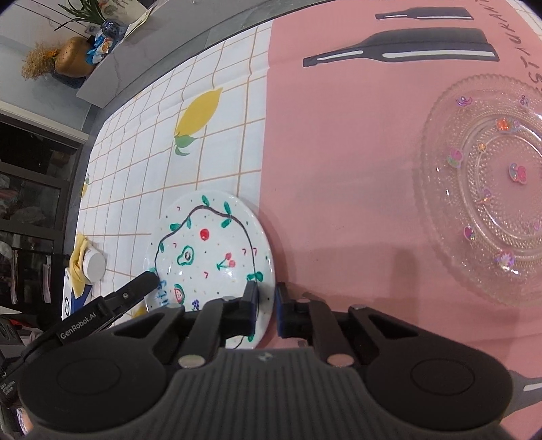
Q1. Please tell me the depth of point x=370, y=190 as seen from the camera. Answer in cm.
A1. 15.1

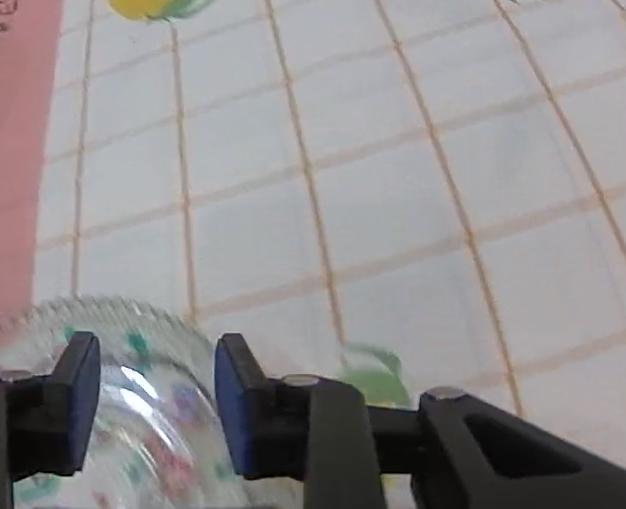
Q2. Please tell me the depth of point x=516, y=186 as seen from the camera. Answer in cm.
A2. 22.9

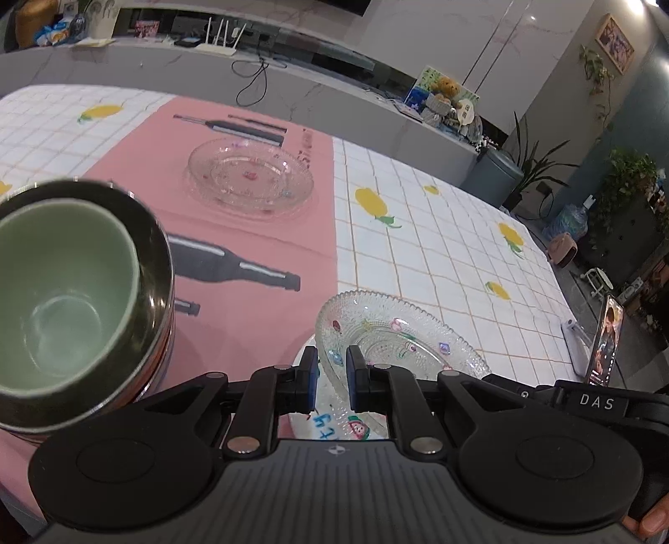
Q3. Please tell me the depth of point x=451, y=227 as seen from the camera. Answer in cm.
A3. 47.8

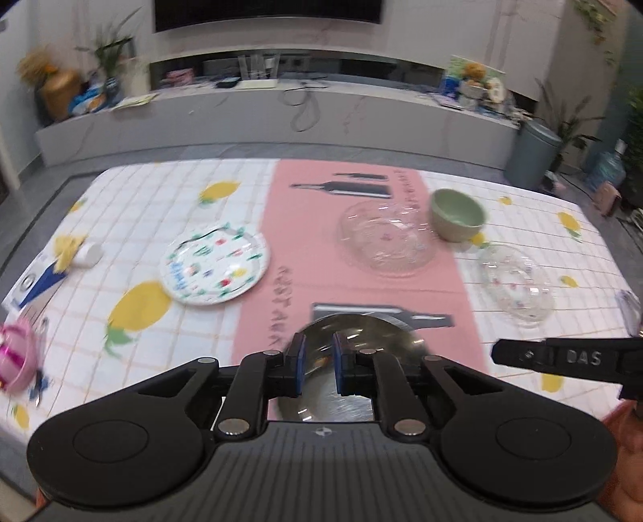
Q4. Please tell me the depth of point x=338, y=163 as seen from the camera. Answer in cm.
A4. 58.7

